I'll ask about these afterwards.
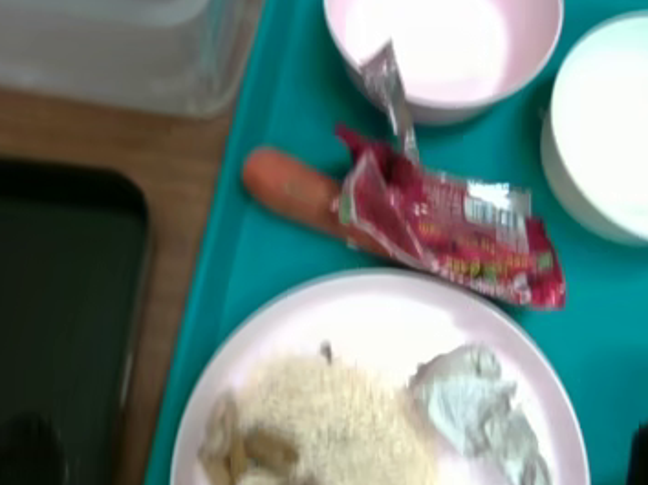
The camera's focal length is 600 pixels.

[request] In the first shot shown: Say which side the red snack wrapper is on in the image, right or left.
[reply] Right.
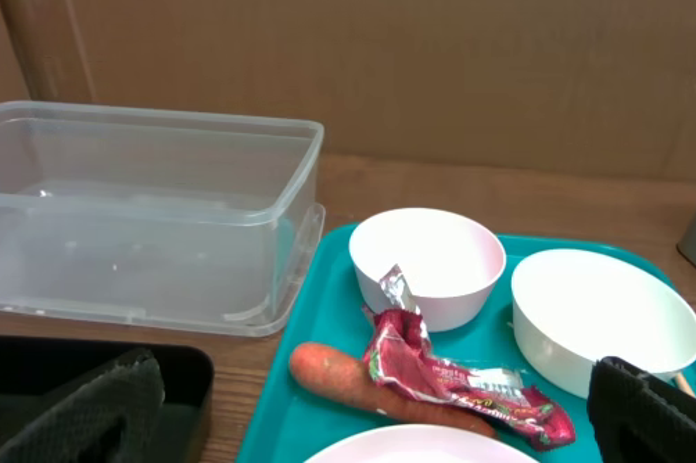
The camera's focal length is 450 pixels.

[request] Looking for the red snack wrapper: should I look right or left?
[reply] Right.
